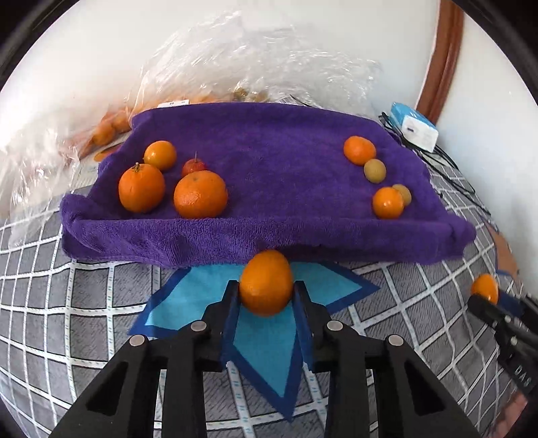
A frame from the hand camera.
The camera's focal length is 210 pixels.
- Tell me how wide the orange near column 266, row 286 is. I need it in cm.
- 3.0 centimeters
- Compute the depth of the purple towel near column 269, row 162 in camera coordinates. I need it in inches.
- 8.1 inches
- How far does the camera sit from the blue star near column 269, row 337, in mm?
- 114 millimeters
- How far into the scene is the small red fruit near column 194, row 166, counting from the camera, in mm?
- 167 millimeters
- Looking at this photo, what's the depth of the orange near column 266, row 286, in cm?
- 10.7 centimeters
